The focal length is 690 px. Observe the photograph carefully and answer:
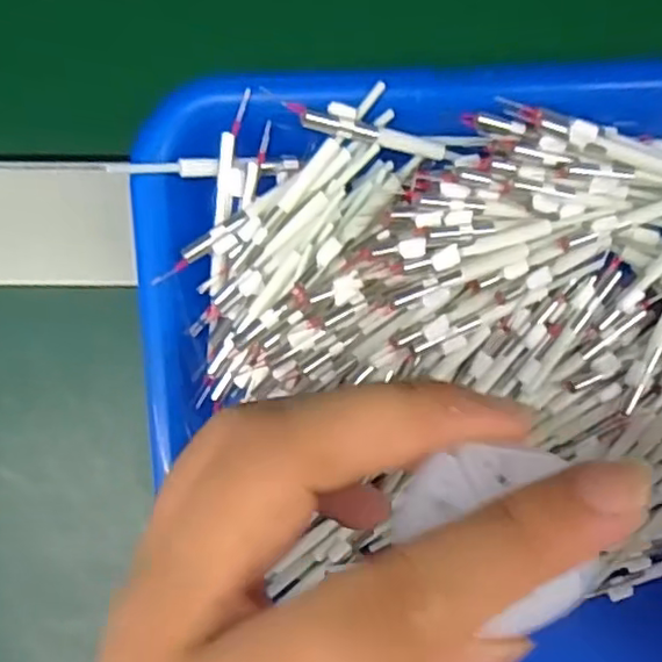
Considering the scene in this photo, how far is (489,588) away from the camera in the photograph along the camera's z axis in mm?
107

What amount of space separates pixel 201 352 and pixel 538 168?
0.386ft

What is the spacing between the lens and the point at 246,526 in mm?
126

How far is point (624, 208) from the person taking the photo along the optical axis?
0.765 ft

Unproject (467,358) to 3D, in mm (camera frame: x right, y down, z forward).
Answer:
(43, 10, 220)

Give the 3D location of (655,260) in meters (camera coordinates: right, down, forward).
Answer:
(0.105, -0.020, 0.230)

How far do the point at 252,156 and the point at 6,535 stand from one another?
16.2cm

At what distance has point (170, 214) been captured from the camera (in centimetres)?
22.6

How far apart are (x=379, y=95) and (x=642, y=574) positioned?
0.180 m

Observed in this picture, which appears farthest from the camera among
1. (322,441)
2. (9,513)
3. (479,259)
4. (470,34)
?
(470,34)

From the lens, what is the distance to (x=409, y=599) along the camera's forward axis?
106mm

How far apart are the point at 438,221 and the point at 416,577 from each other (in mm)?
132

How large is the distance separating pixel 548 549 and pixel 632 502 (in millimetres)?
18

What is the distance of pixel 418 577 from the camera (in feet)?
0.354

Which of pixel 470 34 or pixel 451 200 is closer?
pixel 451 200

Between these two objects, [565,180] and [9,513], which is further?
[9,513]

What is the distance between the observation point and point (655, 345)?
224mm

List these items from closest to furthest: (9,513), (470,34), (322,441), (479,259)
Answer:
(322,441)
(479,259)
(9,513)
(470,34)

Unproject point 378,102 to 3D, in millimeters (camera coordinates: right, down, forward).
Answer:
(14, -63, 223)

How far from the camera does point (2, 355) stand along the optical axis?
0.255 meters

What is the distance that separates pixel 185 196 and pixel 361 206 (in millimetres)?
54

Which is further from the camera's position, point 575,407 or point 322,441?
point 575,407

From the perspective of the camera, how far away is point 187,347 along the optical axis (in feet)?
0.737
